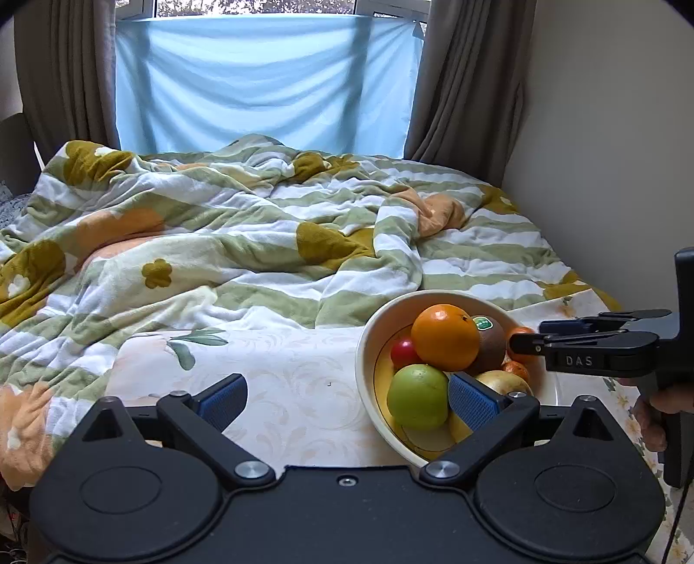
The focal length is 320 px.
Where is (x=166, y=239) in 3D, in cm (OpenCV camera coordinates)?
(-37.1, -13.1, 57.9)

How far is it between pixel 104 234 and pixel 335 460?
70.2 cm

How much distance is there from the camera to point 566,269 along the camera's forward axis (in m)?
0.709

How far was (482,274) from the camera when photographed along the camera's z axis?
2.305 ft

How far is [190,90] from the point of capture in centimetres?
98.2

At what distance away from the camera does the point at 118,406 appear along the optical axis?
3.11 inches

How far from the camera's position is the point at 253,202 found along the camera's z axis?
725mm

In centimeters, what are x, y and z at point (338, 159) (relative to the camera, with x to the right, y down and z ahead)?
(-3.5, -50.7, 106.2)

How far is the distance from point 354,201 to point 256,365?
66.4 centimetres

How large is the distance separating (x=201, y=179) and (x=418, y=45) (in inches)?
41.22

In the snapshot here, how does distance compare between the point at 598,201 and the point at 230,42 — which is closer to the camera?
the point at 598,201

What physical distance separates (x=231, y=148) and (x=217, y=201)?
39.9 centimetres

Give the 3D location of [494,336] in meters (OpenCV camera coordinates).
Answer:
(0.130, 0.029, 0.267)

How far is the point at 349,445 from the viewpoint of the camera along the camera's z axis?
23.1 centimetres

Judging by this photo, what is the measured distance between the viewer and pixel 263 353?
11.09 inches

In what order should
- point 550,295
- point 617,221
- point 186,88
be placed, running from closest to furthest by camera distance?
point 550,295
point 617,221
point 186,88

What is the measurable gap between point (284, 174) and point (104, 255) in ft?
1.853

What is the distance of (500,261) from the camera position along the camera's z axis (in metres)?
0.742

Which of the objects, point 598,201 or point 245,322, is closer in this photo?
point 245,322

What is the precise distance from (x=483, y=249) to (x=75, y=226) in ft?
3.337

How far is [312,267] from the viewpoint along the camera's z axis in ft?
2.091

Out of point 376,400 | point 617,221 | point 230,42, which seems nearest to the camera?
point 376,400
